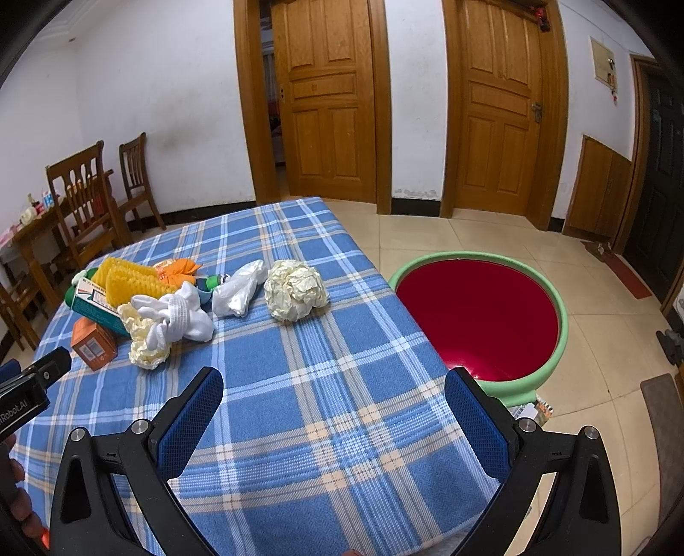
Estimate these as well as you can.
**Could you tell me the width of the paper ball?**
around 2 inches

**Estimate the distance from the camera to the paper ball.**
around 9 inches

